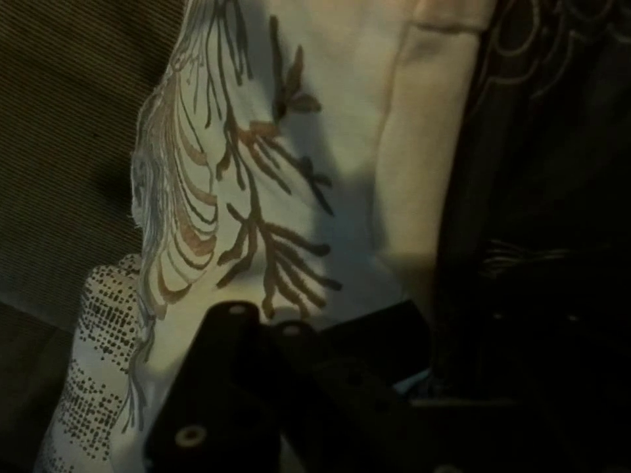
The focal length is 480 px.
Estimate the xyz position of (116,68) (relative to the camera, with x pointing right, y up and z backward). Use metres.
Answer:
(-0.232, 0.196, -0.576)

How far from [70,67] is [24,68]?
0.181 feet

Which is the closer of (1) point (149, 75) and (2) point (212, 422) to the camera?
(2) point (212, 422)

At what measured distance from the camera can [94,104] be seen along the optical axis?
1.936ft

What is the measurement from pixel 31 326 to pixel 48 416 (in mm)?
168

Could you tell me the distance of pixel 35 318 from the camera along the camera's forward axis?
28.30 inches

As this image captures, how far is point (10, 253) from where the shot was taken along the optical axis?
664 millimetres

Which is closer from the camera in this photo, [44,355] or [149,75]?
[149,75]

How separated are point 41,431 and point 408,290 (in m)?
0.87

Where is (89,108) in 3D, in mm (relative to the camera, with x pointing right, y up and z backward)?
(-271, 153, -592)

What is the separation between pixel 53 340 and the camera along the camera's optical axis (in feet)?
2.40

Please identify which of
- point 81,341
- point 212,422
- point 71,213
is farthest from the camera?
point 71,213

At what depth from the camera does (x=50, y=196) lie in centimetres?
62.9

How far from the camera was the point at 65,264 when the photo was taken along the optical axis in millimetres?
663

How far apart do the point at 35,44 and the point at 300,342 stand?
0.61 m

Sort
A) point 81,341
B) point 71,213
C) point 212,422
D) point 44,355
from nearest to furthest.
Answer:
point 212,422
point 81,341
point 71,213
point 44,355

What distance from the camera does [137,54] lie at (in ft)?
1.87

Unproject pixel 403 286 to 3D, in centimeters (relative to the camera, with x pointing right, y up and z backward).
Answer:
(2.4, -1.3, -12.7)

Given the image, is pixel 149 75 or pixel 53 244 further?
pixel 53 244

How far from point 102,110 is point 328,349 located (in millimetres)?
575

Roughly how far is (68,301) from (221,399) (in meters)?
0.68

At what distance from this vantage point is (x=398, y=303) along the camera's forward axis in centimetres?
13.6

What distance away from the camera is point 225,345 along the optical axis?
0.359 feet
